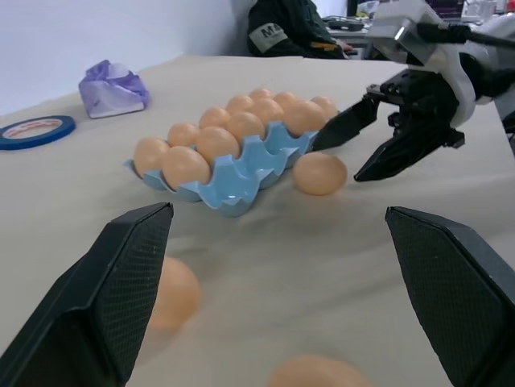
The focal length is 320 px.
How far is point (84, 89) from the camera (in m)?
0.517
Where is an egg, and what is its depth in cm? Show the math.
Position in the image: (185, 165)
Endpoints: (161, 170), (206, 162)
Span in the image = sqrt((206 - 161)^2 + (170 - 162)^2) = 46 px
Actual span ≈ 4.0 cm
Distance from the camera = focal length * actual span / span in the image = 320 * 4.0 / 46 = 27.8 cm
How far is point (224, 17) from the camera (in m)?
1.008
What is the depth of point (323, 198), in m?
0.286
